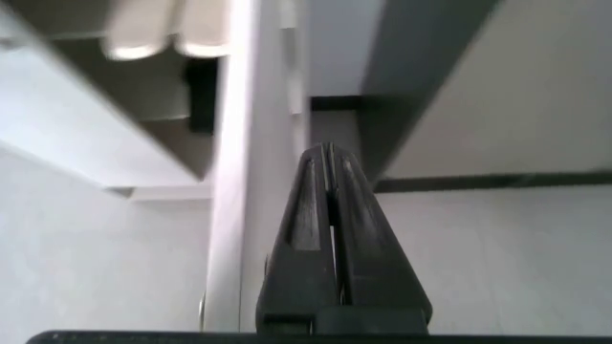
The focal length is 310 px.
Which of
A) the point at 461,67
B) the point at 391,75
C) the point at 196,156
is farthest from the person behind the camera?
the point at 196,156

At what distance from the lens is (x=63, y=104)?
0.465m

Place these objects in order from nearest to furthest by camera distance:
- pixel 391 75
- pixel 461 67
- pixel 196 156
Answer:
pixel 461 67 → pixel 391 75 → pixel 196 156

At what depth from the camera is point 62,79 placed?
410 mm

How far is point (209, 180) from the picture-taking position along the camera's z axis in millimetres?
870

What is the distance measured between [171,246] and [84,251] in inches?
10.72

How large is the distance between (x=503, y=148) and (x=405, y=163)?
0.679ft

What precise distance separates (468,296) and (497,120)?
1.923 feet

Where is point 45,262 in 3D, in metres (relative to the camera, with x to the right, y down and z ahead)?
(-0.799, 0.284, 0.973)

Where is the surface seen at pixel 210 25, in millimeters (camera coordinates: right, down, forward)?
(-122, -190, 412)

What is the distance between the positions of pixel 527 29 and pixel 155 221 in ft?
3.355

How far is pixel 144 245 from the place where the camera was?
3.219 feet

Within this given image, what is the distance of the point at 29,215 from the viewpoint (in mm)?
1016

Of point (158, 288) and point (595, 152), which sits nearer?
point (595, 152)

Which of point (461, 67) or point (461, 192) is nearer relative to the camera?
point (461, 67)

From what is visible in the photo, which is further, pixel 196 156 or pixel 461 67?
pixel 196 156

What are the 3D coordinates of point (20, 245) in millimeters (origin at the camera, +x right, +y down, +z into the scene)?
(-890, 235, 990)

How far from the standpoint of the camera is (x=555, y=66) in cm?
42.4

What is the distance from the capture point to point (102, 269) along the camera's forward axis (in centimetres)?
96.3

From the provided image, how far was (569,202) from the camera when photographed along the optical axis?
97.1 cm

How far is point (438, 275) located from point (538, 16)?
0.768 metres

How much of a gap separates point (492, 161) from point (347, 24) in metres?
0.481

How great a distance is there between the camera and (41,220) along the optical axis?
3.318 feet
